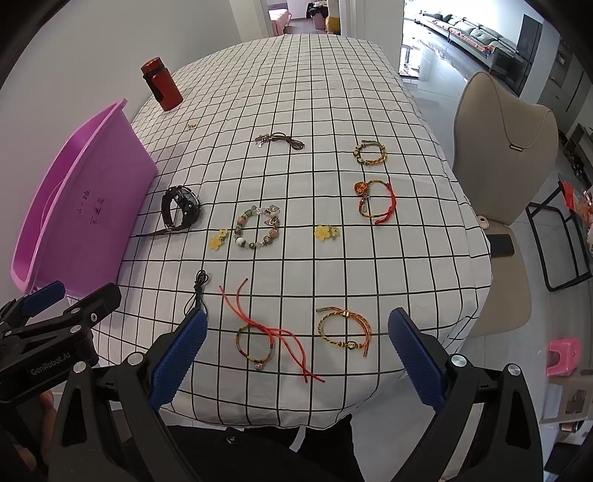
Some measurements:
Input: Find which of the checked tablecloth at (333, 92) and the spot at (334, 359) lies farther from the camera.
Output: checked tablecloth at (333, 92)
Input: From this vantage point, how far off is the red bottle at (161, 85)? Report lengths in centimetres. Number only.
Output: 43.1
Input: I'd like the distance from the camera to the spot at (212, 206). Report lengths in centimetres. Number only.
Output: 33.9
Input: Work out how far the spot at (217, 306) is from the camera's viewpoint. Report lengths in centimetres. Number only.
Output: 28.0
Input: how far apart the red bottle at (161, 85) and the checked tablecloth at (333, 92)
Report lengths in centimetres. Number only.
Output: 49.0
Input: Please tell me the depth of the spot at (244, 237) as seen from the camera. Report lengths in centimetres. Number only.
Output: 31.2
